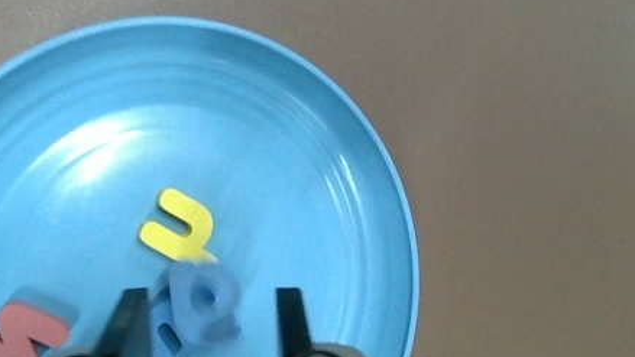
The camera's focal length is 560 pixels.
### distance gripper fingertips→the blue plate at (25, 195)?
About 0.086 m

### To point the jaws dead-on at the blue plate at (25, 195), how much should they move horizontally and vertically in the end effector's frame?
0.071 m to the left, 0.024 m up

